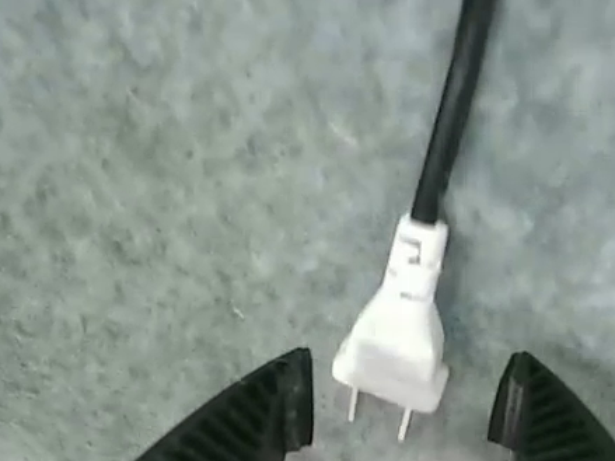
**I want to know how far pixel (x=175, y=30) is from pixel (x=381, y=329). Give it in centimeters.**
About 7.2 cm

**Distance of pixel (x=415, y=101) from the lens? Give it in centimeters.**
About 11.5 cm

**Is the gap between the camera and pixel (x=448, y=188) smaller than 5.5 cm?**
Nope

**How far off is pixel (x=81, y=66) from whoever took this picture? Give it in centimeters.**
About 14.4 cm

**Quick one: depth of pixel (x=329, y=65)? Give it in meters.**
About 0.119 m

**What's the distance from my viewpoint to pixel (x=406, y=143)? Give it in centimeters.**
About 11.9 cm

